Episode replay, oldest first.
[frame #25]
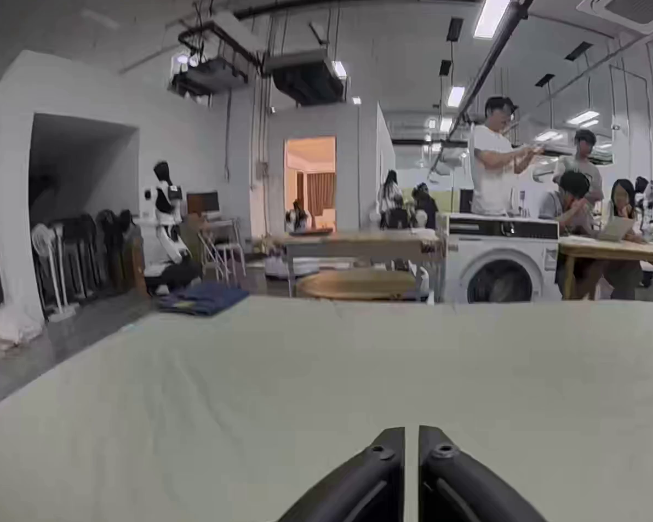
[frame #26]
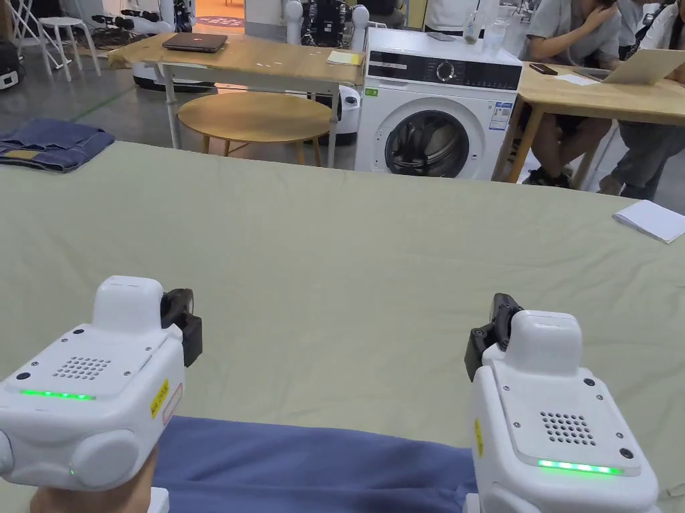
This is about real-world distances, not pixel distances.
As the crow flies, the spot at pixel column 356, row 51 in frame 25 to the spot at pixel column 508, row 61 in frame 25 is 401 centimetres.
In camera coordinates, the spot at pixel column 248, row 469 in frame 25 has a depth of 33 centimetres.
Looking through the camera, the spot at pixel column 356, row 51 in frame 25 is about 697 centimetres away.
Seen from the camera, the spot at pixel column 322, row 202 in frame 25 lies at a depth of 661 centimetres.
